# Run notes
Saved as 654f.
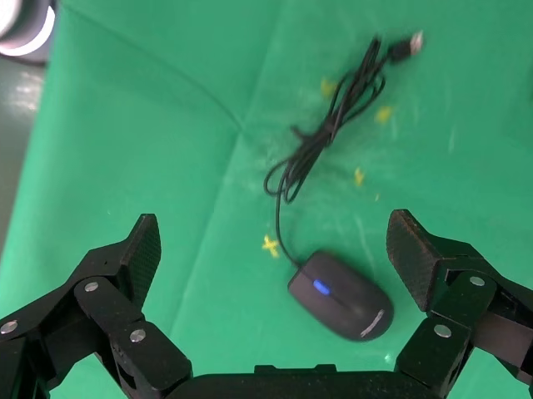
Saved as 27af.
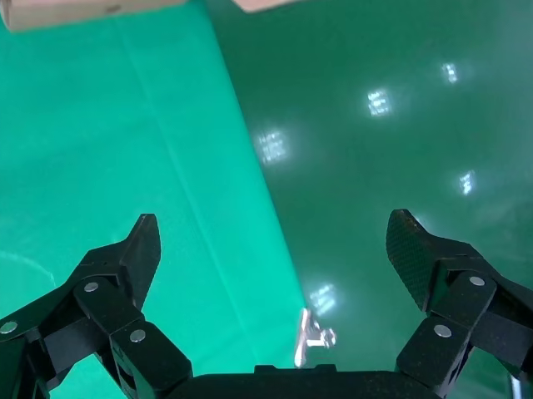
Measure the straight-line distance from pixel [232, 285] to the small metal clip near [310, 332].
around 0.15 m
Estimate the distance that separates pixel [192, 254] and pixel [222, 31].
around 0.26 m
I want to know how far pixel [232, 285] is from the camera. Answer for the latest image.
around 0.43 m
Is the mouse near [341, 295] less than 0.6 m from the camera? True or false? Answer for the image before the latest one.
true
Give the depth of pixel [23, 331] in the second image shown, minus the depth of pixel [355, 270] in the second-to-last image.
-0.25 m
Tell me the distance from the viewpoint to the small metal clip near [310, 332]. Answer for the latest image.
around 0.50 m
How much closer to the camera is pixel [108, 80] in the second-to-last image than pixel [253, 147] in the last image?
0.18 m
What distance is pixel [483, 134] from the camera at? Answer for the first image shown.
around 0.32 m
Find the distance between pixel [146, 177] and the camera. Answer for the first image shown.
around 0.29 m
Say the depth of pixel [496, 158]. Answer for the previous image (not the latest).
around 0.33 m
